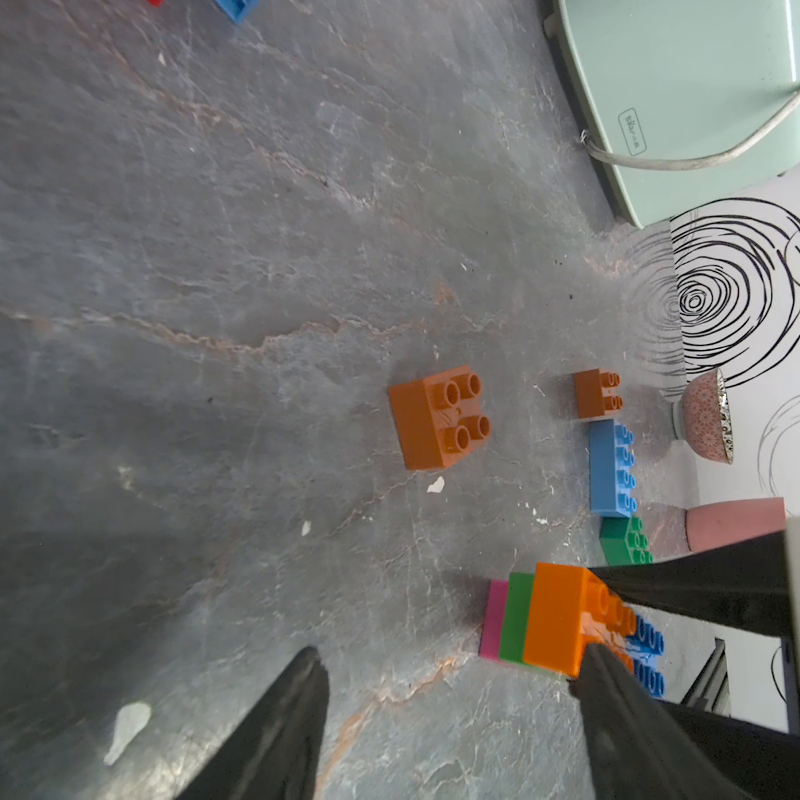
The left/right displacement of the long green brick near (519, 579) relative to the tool tip is three centimetres to the right.
The approach depth from the fingertips to the blue brick near (613, 481) is about twenty centimetres.
The forward offset of the long green brick near (519, 579) from the gripper's fingertips along the tool axis is seven centimetres.
The lateral correction needed for the orange oblong brick near (577, 615) is to the right.
From the lens, the orange oblong brick near (577, 615) is about fifteen centimetres away.
